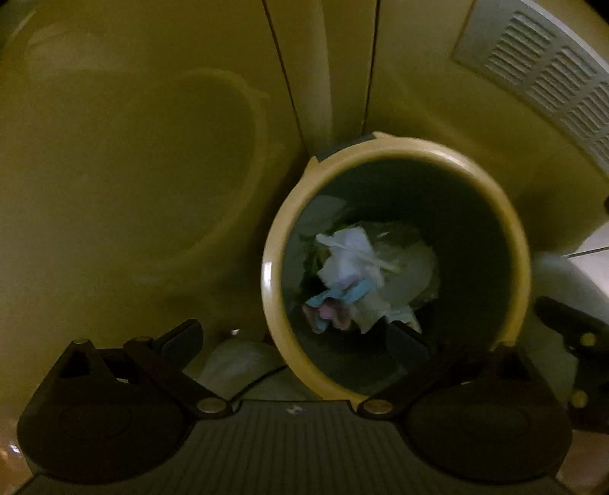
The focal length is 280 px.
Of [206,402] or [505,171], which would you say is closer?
[206,402]

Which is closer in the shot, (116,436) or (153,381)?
(116,436)

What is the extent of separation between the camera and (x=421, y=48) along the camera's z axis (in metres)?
0.17

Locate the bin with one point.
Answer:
[396,160]

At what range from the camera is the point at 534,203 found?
0.804ft

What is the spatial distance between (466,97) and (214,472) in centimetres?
28.9

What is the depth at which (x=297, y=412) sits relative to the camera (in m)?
0.06

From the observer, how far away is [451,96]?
20.3cm

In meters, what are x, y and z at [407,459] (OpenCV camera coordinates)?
(0.021, 0.039, 0.042)

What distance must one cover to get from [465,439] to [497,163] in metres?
0.30

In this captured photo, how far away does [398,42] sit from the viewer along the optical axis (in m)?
0.17

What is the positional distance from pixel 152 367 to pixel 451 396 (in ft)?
0.28

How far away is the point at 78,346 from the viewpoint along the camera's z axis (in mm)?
75

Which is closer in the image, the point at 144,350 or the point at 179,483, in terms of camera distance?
the point at 179,483

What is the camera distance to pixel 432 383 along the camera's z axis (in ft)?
0.22

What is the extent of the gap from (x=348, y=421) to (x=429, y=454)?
2.0 cm

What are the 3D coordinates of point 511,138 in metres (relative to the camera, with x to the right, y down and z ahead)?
(0.200, -0.114, 0.197)

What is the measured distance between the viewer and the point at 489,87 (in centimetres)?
16.3
